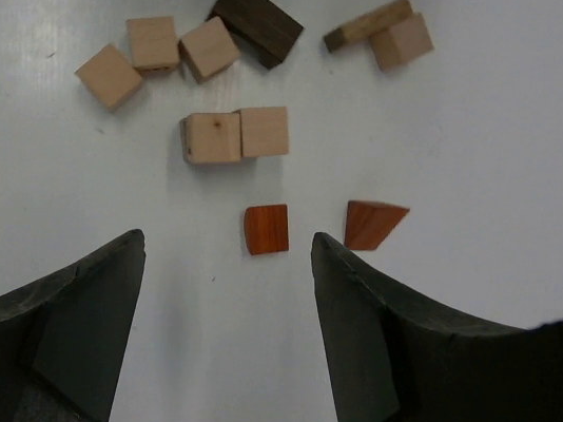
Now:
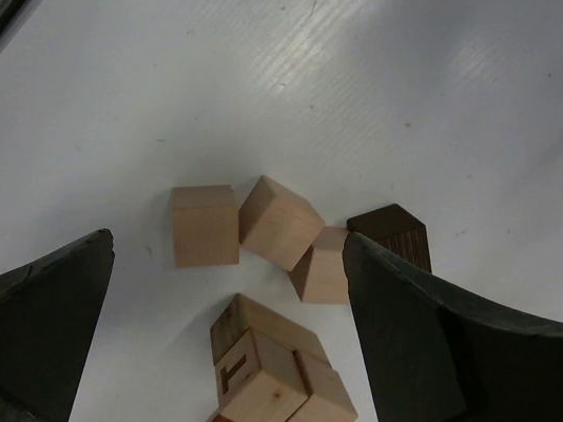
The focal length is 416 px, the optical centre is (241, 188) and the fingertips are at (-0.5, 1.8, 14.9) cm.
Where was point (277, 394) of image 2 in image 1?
[216, 123]
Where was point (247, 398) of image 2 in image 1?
[199, 139]
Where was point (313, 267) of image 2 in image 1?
[191, 49]
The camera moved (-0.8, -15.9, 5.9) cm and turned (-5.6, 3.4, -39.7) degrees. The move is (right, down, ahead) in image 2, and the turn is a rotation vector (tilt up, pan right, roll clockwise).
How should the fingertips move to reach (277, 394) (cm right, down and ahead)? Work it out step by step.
Same point in image 1: (216, 123)
Lens distortion: small
Corrected for the turn = (216, 123) rotated by (5.6, -3.4, 39.7) degrees = (255, 74)
Disparity in y = 74 − 394 = -320 px
Pixels from centre = 74 − 188 = -114 px
Depth = (focal length × move down − pixels from centre × move ahead) / disparity = (416 × (-15.9) − (-114) × 5.9) / (-320) = (-6614.4 − (-672.6)) / (-320) = -5941.8 / (-320) = 18.6 cm
Right of the camera = (x − centre x) × depth / focal length = (277 − 241) × 18.6 / 416 = 1.6 cm
Down from the camera = (y − centre y) × depth / focal length = (394 − 188) × 18.6 / 416 = 9.2 cm
From the fingertips = (right, down, depth) − fingertips = (1.6, 9.2, 18.6) − (-0.5, 1.8, 14.9) = (2.1, 7.4, 3.7) cm
Would closing now pinch that exact spot? no
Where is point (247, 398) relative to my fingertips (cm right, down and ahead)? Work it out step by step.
Same point in image 1: (199, 139)
Lens distortion: small
Corrected for the turn = (199, 139) rotated by (5.6, -3.4, 39.7) degrees = (231, 76)
Disparity in y = 76 − 398 = -322 px
Pixels from centre = 76 − 188 = -112 px
Depth = (focal length × move down − pixels from centre × move ahead) / disparity = (416 × (-15.9) − (-112) × 5.9) / (-322) = (-6614.4 − (-660.8)) / (-322) = -5953.6 / (-322) = 18.5 cm
Right of the camera = (x − centre x) × depth / focal length = (247 − 241) × 18.5 / 416 = 0.3 cm
Down from the camera = (y − centre y) × depth / focal length = (398 − 188) × 18.5 / 416 = 9.3 cm
From the fingertips = (right, down, depth) − fingertips = (0.3, 9.3, 18.5) − (-0.5, 1.8, 14.9) = (0.8, 7.5, 3.6) cm
Would closing now pinch that exact spot? no
